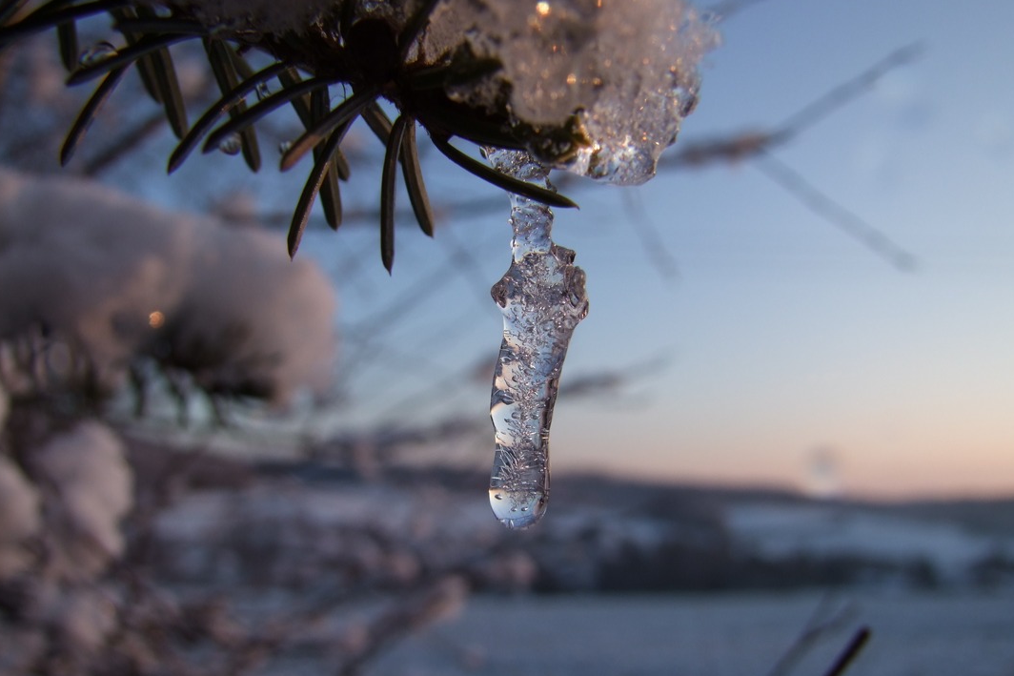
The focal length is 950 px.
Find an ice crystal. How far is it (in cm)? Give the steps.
Pixel: (530, 349)
Endpoints: (519, 524), (537, 164)
Size in the image = sqrt((537 - 519)**2 + (524 - 164)**2) = 360 px
True size ~ 4.6 cm
Depth = focal length * true size / size in the image = 950 * 4.6 / 360 = 12.1 cm
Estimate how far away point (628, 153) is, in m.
0.100
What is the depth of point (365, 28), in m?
0.099
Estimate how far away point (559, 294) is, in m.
0.119
